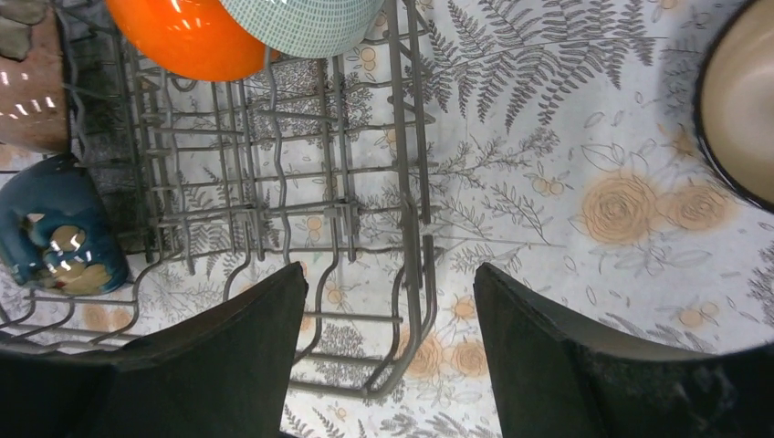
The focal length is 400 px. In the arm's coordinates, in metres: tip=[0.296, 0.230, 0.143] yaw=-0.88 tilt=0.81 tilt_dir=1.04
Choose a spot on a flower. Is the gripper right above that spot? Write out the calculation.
Flower: pixel (619, 203)
Going straight down, the gripper lands at: (457, 226)
Gap right in the picture: about 0.098 m
Gap up in the picture: about 0.019 m
Picture right, in the arm's axes = (cos(yaw), sin(yaw)) = (cos(-0.88), sin(-0.88)) = (0.637, -0.771)
Picture up, in the arm's axes = (-sin(yaw), cos(yaw)) = (0.771, 0.637)
Move = gap right * picture right + gap up * picture up = 0.098 * (0.637, -0.771) + 0.019 * (0.771, 0.637) = (0.077, -0.063) m
New position = tip + move = (0.296, 0.230) + (0.077, -0.063) = (0.373, 0.167) m
Length of the move = sqrt(0.077^2 + (-0.063)^2) = 0.099 m
Lined up (within 0.02 m)? 0.099 >= 0.02, so no
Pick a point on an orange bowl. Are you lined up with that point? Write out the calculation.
Orange bowl: pixel (183, 32)
Going straight down, the gripper lands at: (457, 226)
Gap right in the picture: about -0.153 m
Gap up in the picture: about 0.123 m
Picture right, in the arm's axes = (cos(yaw), sin(yaw)) = (cos(-0.88), sin(-0.88)) = (0.637, -0.771)
Picture up, in the arm's axes = (-sin(yaw), cos(yaw)) = (0.771, 0.637)
Move = gap right * picture right + gap up * picture up = -0.153 * (0.637, -0.771) + 0.123 * (0.771, 0.637) = (-0.003, 0.196) m
New position = tip + move = (0.296, 0.230) + (-0.003, 0.196) = (0.293, 0.426) m
Length of the move = sqrt((-0.003)^2 + 0.196^2) = 0.196 m
Lined up (within 0.02 m)? 0.196 >= 0.02, so no
